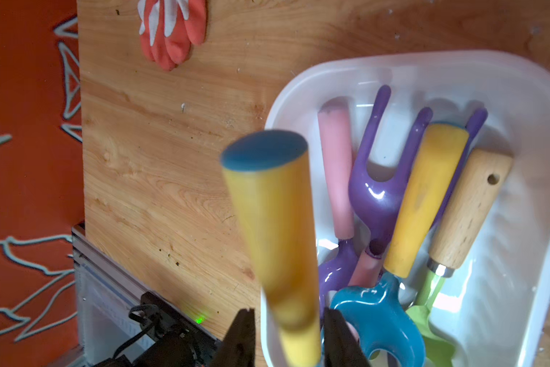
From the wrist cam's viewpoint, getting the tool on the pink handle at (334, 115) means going up.
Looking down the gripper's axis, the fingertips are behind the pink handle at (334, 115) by 12.9 cm.
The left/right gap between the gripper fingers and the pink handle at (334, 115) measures 2.9 cm to the right.
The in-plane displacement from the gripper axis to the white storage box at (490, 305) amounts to 14.2 cm to the right and 6.3 cm down.
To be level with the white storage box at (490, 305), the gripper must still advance 6.1 cm.
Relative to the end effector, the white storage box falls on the right.
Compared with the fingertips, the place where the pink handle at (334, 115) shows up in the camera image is higher.
